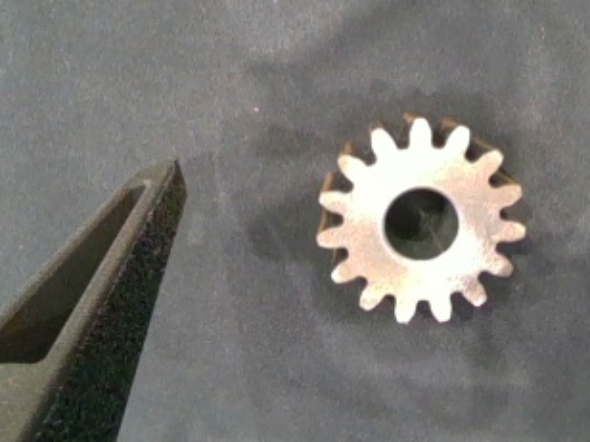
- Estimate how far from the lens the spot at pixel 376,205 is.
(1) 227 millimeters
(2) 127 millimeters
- (2)
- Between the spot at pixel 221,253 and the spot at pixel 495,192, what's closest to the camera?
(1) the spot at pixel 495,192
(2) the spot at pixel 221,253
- (1)
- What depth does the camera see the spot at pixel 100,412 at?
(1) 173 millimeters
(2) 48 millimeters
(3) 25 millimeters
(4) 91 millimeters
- (4)
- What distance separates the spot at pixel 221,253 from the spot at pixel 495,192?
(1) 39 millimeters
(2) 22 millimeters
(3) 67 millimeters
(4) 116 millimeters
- (3)
